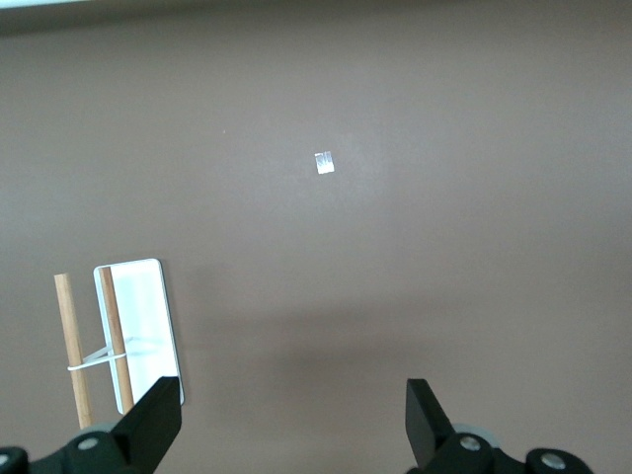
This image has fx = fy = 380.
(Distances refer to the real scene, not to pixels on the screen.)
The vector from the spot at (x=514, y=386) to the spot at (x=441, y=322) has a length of 6.0 inches.
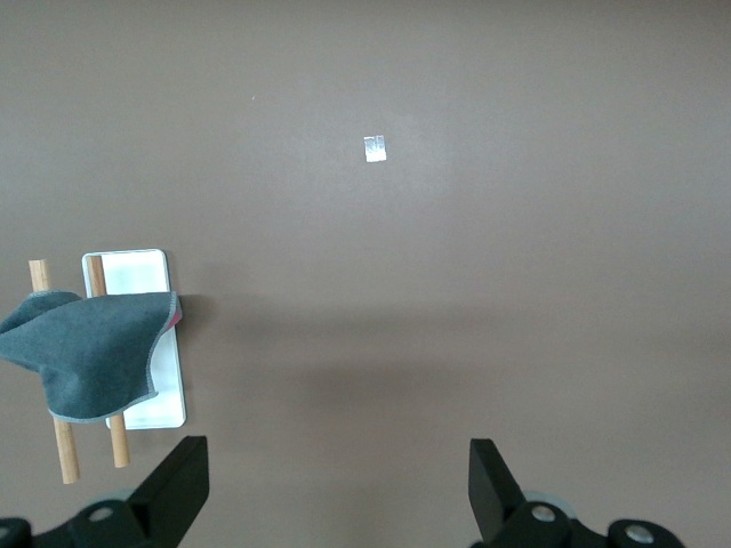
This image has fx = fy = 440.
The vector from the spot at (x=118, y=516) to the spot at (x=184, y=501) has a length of 1.2 inches.
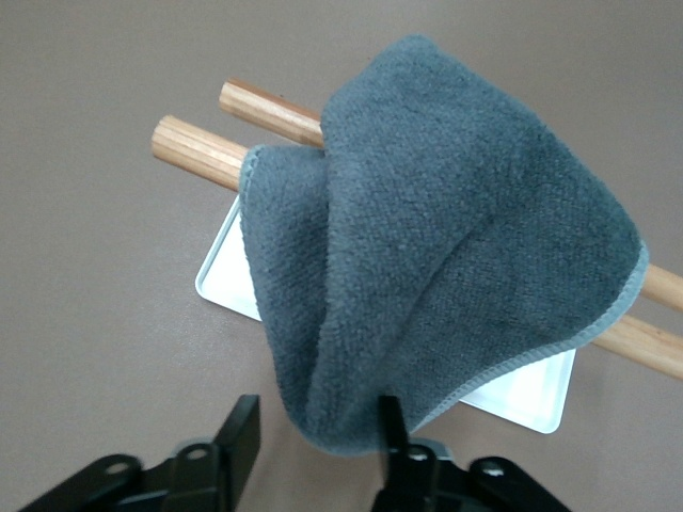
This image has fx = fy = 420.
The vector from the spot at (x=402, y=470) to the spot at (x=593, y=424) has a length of 8.4 inches.
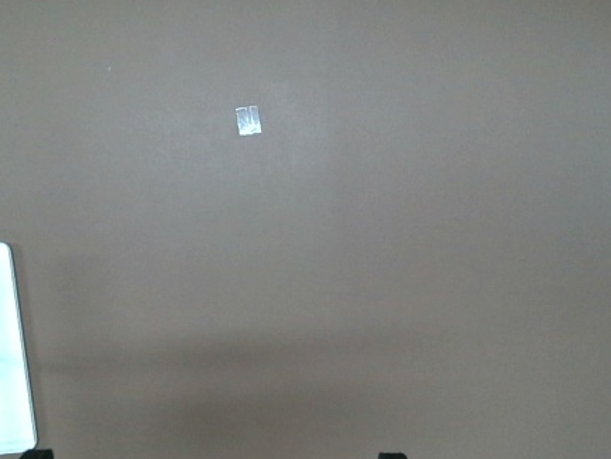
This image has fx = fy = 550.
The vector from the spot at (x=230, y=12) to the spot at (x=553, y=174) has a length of 15.8 inches.
